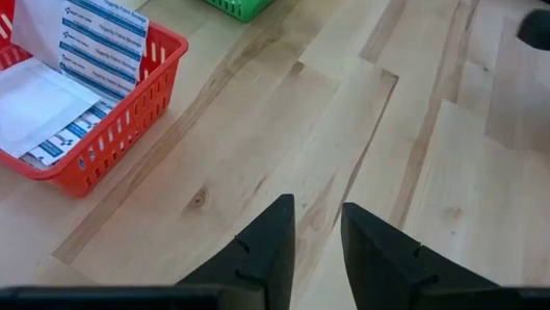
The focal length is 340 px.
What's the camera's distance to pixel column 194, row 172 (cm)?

22.2

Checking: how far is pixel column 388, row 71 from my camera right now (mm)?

310

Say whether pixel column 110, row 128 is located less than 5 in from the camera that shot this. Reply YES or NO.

NO

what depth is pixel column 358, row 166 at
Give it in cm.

24.6

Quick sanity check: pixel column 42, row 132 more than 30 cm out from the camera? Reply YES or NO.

NO

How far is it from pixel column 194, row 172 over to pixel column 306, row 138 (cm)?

8.4

